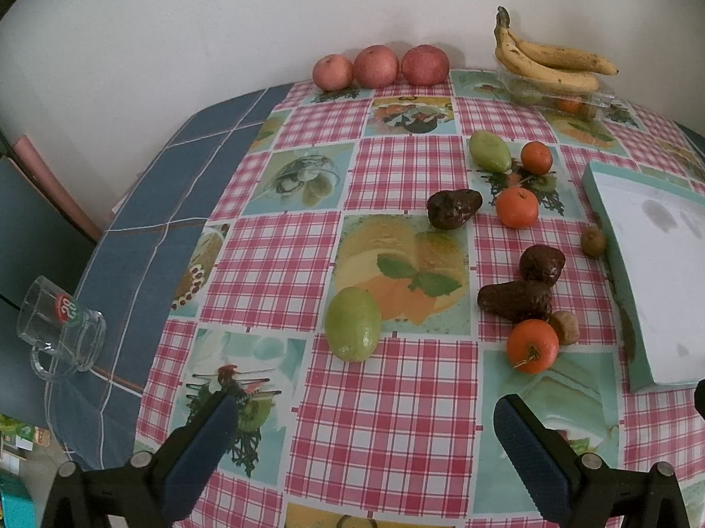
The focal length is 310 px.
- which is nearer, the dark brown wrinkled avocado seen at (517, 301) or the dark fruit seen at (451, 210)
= dark brown wrinkled avocado
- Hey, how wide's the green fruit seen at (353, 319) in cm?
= 4
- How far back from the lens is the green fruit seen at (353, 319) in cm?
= 20
